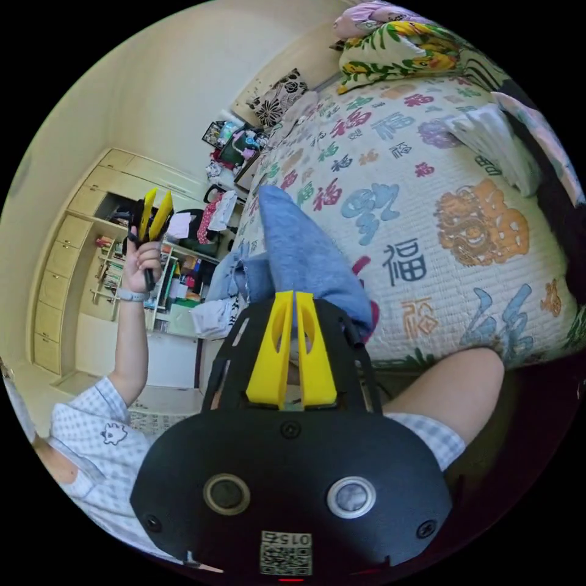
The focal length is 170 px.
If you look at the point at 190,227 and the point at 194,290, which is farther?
the point at 194,290

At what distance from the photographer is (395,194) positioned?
290mm

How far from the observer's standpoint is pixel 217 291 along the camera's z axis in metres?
0.737

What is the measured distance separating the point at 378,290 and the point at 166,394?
295.1cm

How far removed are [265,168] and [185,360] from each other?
289.9 cm

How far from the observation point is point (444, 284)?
0.666 feet

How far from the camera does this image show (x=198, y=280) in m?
2.455

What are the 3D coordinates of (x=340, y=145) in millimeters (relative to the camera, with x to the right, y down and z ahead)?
(175, -546, 462)

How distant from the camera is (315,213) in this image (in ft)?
1.562

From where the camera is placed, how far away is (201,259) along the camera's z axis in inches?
88.05

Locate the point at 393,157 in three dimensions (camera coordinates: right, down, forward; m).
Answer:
(0.254, -0.352, 0.300)

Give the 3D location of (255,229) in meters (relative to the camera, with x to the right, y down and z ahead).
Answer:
(-0.185, -0.333, 0.803)

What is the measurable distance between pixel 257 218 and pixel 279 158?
20.05 inches

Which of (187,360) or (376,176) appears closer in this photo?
(376,176)

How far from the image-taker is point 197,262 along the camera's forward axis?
2.202 metres

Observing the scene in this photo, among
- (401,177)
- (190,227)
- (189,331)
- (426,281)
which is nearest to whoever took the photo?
(426,281)

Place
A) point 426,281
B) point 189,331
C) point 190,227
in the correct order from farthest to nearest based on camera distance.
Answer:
point 189,331 → point 190,227 → point 426,281

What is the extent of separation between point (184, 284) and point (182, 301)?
11.01 inches

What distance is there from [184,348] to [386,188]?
122.89 inches

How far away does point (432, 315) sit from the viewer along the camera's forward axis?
0.208 meters

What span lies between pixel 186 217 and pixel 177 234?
0.238 metres

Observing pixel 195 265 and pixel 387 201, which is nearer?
pixel 387 201

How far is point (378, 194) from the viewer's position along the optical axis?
32.5 centimetres
